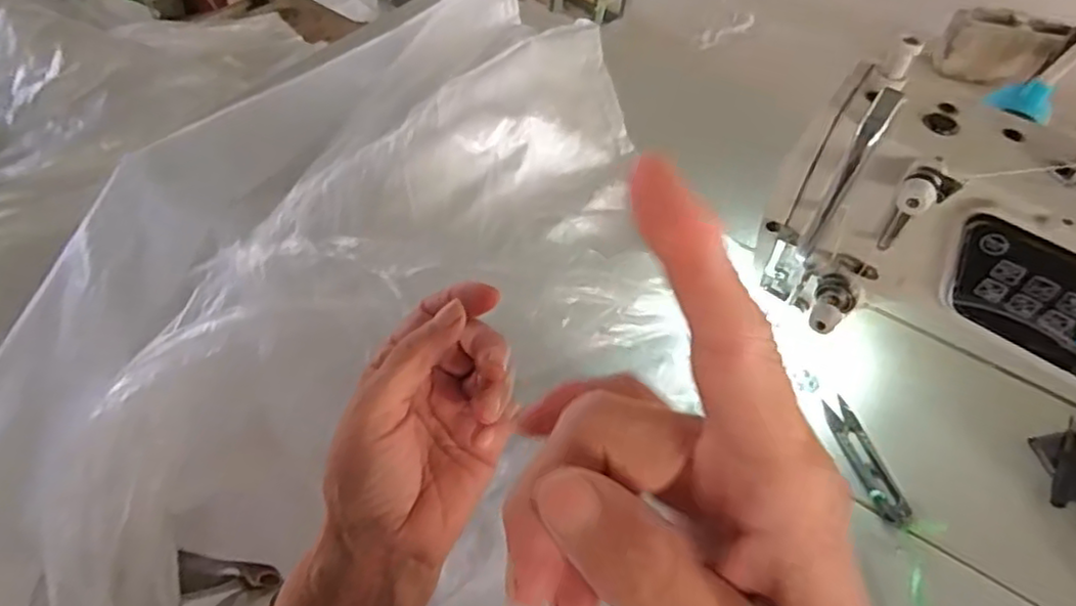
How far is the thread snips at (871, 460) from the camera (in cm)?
47.3
